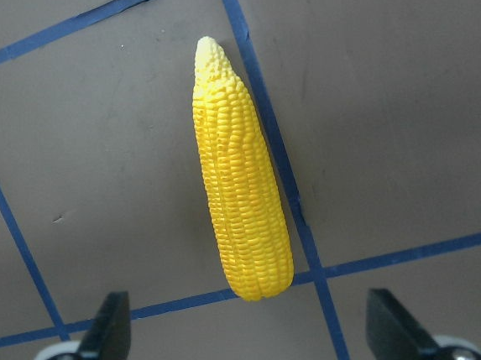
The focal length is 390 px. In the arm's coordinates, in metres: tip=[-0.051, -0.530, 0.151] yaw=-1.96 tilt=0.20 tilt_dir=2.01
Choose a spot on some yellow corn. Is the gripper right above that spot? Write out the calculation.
Yellow corn: at (244, 206)
Where the gripper would land: (253, 210)
Offset right in the picture ≈ -0.006 m
Offset up in the picture ≈ 0.003 m
Picture right, in the arm's axes = (cos(yaw), sin(yaw)) = (cos(-1.96), sin(-1.96)) = (-0.379, -0.925)
Picture up, in the arm's axes = (-sin(yaw), cos(yaw)) = (0.925, -0.379)
Move = offset right × picture right + offset up × picture up = -0.006 × (-0.379, -0.925) + 0.003 × (0.925, -0.379) = (0.005, 0.004) m
Target = tip + move = (-0.051, -0.530) + (0.005, 0.004) = (-0.046, -0.526) m
Distance to move = √(0.005² + 0.004²) = 0.006 m
Lined up (within 0.02 m)? 0.006 < 0.02, so yes
